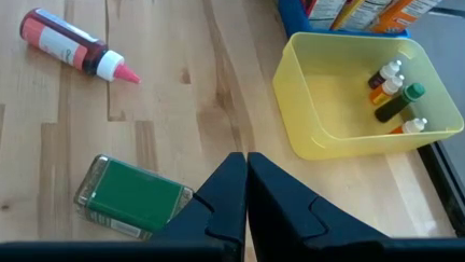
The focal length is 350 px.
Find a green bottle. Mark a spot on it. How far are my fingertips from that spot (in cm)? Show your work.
Where the fingertips would meet: at (253, 172), depth ≈ 10.9 cm
Green bottle: at (388, 111), depth ≈ 41.7 cm
Forward = object depth − fingertip depth = 41.7 − 10.9 = 30.8 cm
Right of the fingertips ≈ 19.1 cm
Down from the fingertips ≈ -2.0 cm
Total distance = √(forward² + right² + down²) = √(30.8² + 19.1² + (-2.0)²) = 36.3 cm
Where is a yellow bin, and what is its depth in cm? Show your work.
Pixel: (330, 63)
Opposite edges: (278, 99), (442, 83)
Apparent span = √((442 − 278)² + (99 − 83)²) = 165 px
True span ≈ 18.9 cm
Distance = focal length × true span ÷ apparent span = 350 × 18.9 ÷ 165 = 40.1 cm
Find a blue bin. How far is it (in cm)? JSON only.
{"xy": [301, 23], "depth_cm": 40.8}
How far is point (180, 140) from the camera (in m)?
0.342
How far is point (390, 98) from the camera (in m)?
0.430
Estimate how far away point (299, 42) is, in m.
0.378
